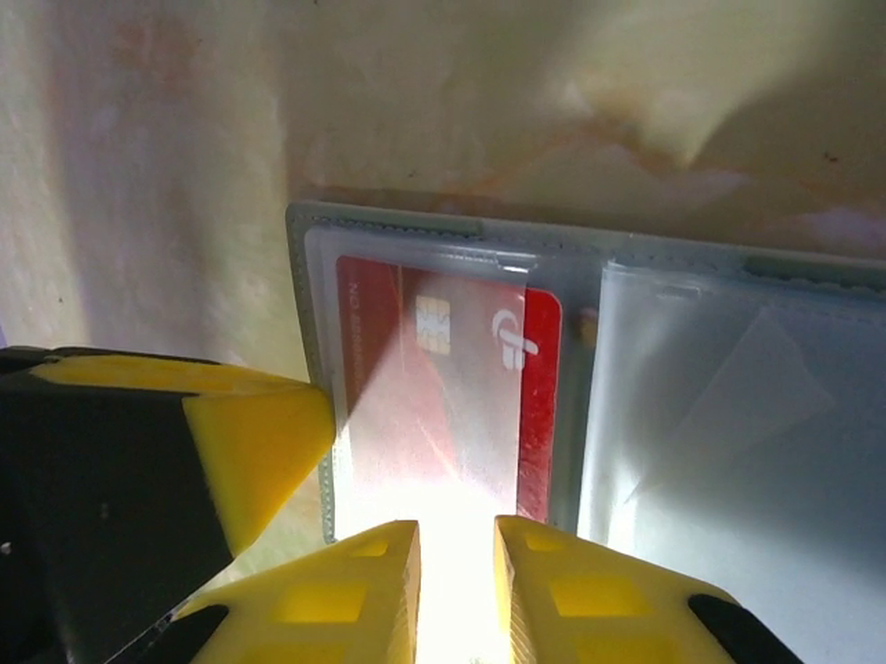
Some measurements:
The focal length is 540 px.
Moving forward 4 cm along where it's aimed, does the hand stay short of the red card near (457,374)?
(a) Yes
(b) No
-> b
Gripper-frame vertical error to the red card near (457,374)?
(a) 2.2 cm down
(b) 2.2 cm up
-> b
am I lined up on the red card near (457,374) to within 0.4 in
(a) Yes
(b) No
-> b
